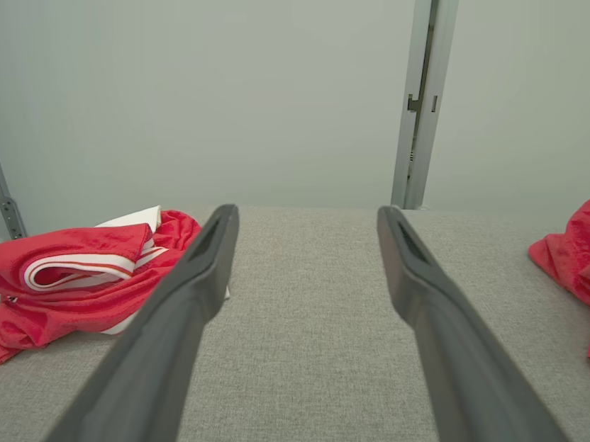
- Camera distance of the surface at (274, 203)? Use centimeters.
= 83.4
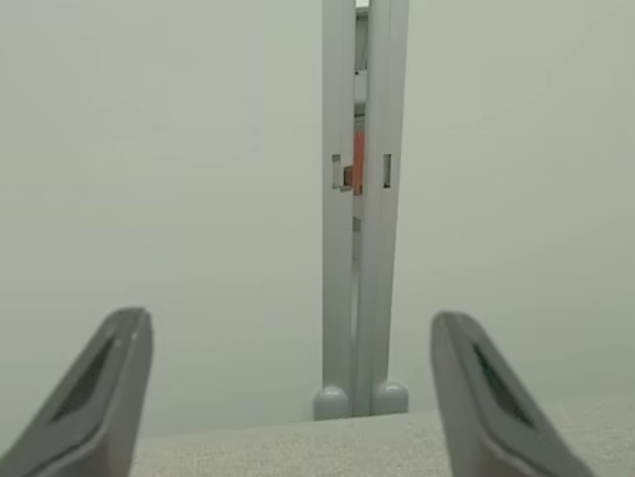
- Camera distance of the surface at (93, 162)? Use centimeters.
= 65.5
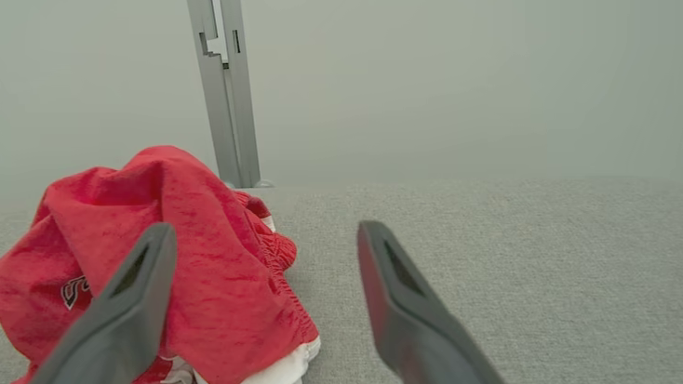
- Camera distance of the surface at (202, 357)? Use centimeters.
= 21.6
